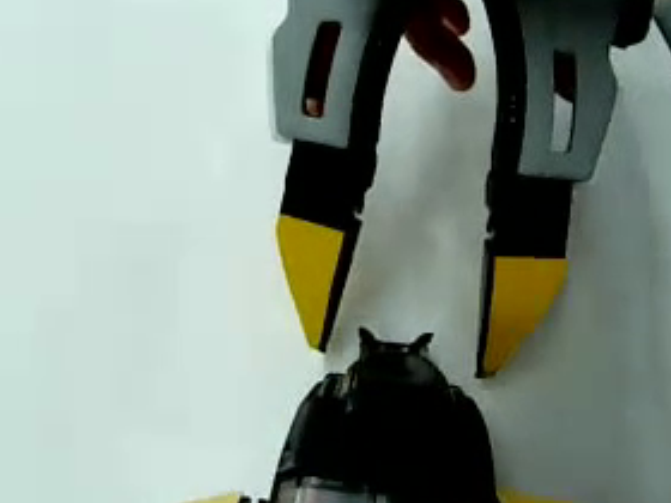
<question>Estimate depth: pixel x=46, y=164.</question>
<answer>approximately 0.240m</answer>
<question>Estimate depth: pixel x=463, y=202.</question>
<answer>approximately 0.209m</answer>
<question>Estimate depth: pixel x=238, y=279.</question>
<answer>approximately 0.199m</answer>
